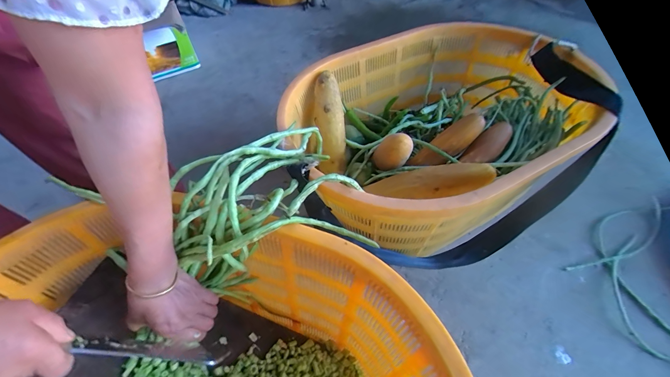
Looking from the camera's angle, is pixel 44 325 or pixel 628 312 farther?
pixel 628 312

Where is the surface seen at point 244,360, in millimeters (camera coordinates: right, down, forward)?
(-141, 268, 469)

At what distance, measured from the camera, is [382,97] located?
0.749 metres

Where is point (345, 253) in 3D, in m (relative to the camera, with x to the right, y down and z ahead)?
(0.013, 0.080, 0.368)

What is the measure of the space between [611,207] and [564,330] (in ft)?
1.039

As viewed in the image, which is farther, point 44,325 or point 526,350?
point 526,350

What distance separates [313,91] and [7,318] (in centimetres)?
53.8

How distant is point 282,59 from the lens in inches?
47.53

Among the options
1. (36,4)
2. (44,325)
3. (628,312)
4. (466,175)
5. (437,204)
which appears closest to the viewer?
(36,4)

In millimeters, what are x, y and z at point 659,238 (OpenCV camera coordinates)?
(680, 106, 631)

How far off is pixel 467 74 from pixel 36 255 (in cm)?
91.7

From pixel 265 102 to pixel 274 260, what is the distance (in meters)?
0.744

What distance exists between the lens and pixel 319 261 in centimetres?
40.4

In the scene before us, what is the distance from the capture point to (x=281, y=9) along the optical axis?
59.45 inches

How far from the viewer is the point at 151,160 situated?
28.6 cm

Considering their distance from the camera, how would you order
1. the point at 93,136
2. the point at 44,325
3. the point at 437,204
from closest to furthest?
1. the point at 93,136
2. the point at 44,325
3. the point at 437,204

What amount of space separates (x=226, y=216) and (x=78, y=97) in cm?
20.2

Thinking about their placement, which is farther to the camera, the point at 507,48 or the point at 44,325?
the point at 507,48

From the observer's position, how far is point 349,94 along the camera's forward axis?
738 mm

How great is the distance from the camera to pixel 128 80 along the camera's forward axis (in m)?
0.244

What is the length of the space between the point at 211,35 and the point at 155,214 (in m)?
1.215

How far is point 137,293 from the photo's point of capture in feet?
1.200

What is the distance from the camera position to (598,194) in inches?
27.12
